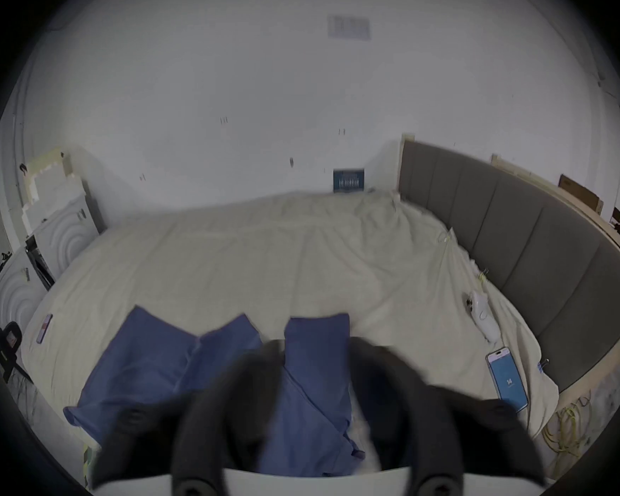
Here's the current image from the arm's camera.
[request] In three-dimensional space, how far apart are point (245, 82) and point (215, 324)?
[reply] 1060 millimetres.
[request] Determine the distance from point (389, 332) to point (443, 335).
[reply] 118 millimetres.
[request] What depth would a depth sensor at the camera report for point (200, 149)?
[reply] 913 millimetres.
[request] Camera distance of point (312, 188)?
[reply] 1086 millimetres.
